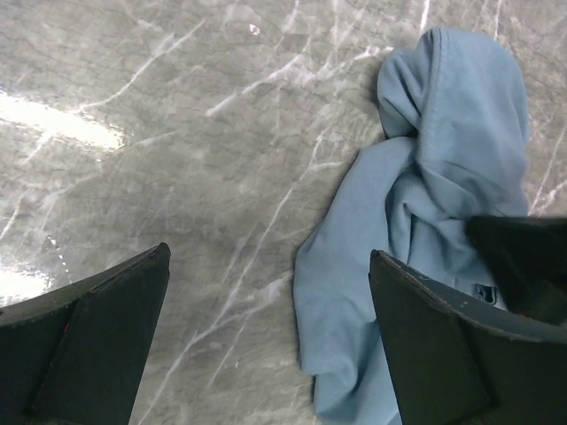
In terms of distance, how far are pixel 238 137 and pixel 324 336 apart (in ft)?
0.506

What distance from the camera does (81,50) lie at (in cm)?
18.6

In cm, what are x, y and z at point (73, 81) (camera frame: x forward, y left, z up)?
(18.6, 11.3, 7.2)

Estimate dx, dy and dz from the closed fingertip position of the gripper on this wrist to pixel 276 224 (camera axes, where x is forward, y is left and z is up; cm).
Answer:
(10.1, -0.2, 1.1)

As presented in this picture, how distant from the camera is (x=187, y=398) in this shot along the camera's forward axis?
23.3 centimetres

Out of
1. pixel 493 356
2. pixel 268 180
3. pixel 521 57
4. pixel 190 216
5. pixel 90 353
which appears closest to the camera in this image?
pixel 493 356

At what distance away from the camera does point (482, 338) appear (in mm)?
65

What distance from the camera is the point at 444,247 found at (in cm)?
27.0

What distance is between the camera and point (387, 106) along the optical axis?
248 millimetres

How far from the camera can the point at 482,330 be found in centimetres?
6.6

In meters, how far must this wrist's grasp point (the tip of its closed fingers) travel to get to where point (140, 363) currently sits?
0.063

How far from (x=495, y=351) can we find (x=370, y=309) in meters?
0.207

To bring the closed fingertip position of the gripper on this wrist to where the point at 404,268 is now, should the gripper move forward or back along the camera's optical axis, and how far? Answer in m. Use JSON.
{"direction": "back", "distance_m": 0.031}

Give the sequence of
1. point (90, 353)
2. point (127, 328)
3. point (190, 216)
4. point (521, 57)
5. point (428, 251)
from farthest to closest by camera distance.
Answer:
point (521, 57)
point (428, 251)
point (190, 216)
point (127, 328)
point (90, 353)

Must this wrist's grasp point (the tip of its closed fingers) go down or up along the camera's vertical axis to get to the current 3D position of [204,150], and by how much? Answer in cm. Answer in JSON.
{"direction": "up", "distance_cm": 5.8}

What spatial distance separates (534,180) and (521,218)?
0.220 m

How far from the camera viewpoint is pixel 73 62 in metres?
0.185

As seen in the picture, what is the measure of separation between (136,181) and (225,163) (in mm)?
56

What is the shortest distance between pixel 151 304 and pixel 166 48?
154 mm

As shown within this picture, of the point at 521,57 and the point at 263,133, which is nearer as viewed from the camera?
the point at 263,133

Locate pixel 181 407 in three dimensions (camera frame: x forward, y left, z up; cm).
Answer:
(23.2, 6.8, -13.0)

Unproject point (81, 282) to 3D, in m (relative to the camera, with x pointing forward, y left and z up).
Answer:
(0.103, 0.060, -0.020)

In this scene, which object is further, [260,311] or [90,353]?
[260,311]

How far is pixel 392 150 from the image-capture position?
0.828 ft

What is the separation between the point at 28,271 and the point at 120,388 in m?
0.120

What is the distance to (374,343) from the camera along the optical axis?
0.266 metres
